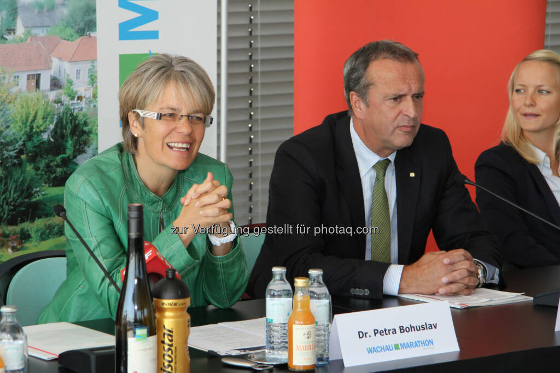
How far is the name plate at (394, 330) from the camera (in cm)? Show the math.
Edge pixels: (329, 350), (455, 333)
True span across the view ≈ 26.7 cm
Apparent span = √((455 − 329)² + (350 − 333)²) = 127 px
Focal length ≈ 2890 px
Distance = focal length × true span / apparent span = 2890 × 26.7 / 127 = 607.6 cm
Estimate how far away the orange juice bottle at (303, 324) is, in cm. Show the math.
Edge pixels: (301, 277), (301, 371)
True span across the view ≈ 19.2 cm
Apparent span = 371 − 277 = 94 px
Distance = focal length × true span / apparent span = 2890 × 19.2 / 94 = 590.3 cm
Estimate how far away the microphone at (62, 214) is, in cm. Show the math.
Edge pixels: (58, 204), (119, 294)
True span across the view ≈ 22.6 cm
Apparent span = √((119 − 58)² + (294 − 204)²) = 109 px
Distance = focal length × true span / apparent span = 2890 × 22.6 / 109 = 599.2 cm
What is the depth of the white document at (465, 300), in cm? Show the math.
Edge pixels: (398, 295), (532, 299)
True span across the view ≈ 31.1 cm
Apparent span = √((532 − 398)² + (299 − 295)²) = 134 px
Distance = focal length × true span / apparent span = 2890 × 31.1 / 134 = 670.7 cm
